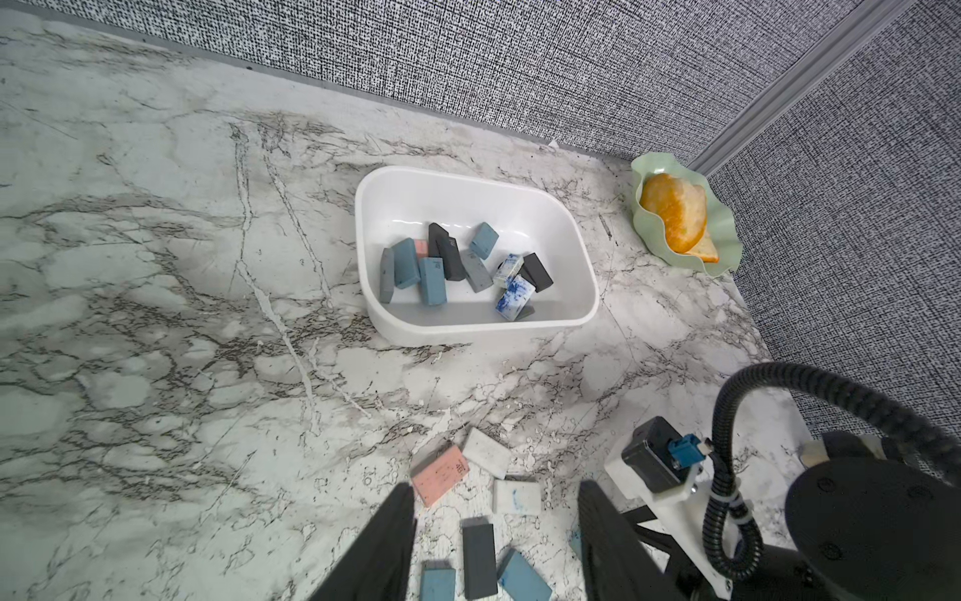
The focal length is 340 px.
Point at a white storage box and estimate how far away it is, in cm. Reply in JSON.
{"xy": [405, 197], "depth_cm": 33.9}
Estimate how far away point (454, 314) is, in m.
0.34
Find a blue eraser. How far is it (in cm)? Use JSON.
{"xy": [405, 251], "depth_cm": 33.0}
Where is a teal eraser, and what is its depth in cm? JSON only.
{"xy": [432, 266], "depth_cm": 32.8}
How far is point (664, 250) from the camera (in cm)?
50.1
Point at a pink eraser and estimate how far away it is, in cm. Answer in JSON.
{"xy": [442, 474], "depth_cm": 27.3}
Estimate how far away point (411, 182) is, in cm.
32.8
